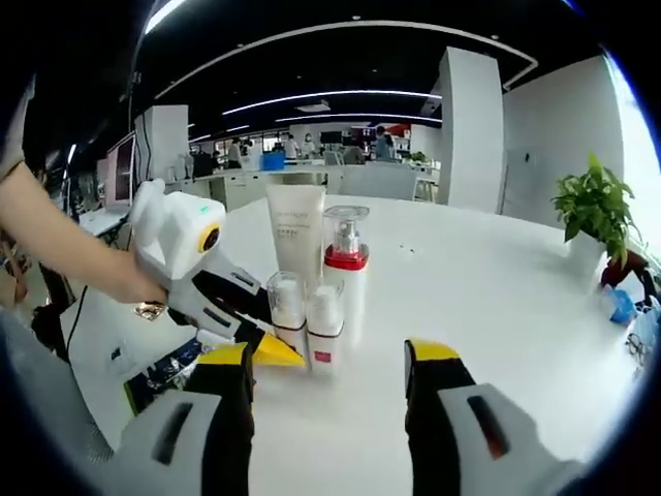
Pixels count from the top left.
Tell me how far into the scene the point at <285, 278> sits, measured from the camera. [cm]
17.2 cm.
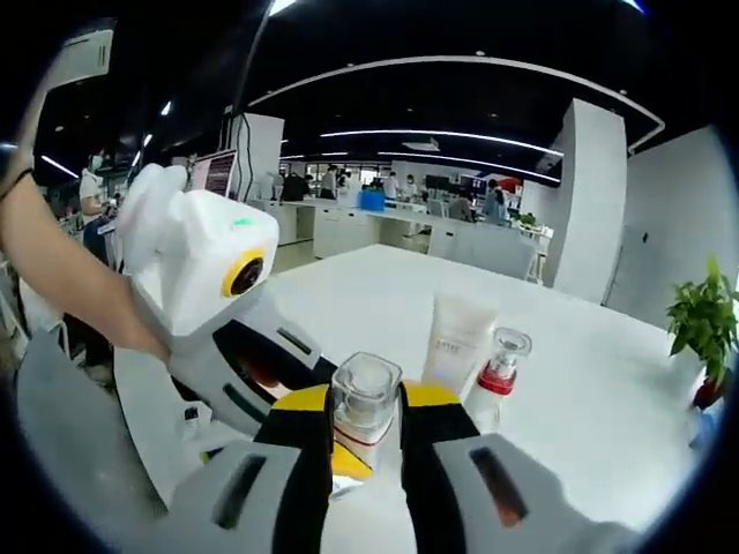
Tell me how far into the scene the point at <498, 140> sits, measured from the camera. [cm]
356.8 cm.
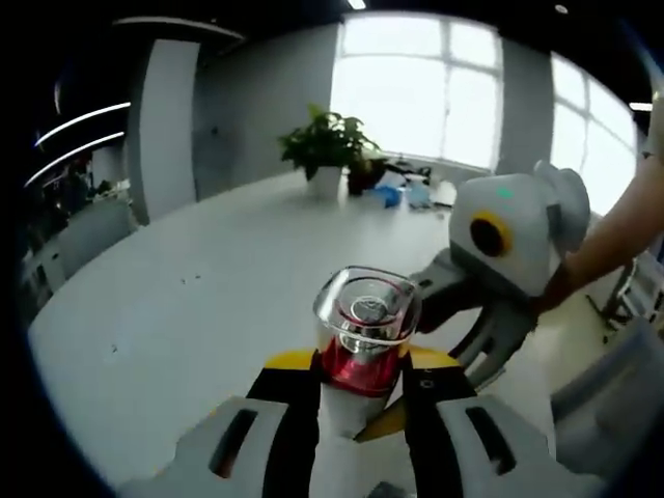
Tell me how far into the scene the point at <198, 405> sits, measured from the camera. [cm]
14.7 cm.
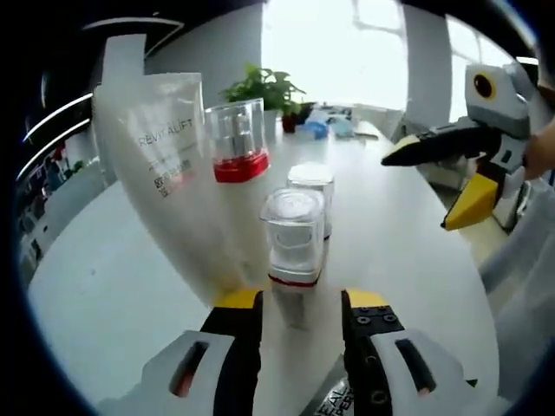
Tell me how far into the scene the point at <362, 97> sits, measured from the camera. [cm]
171.5 cm.
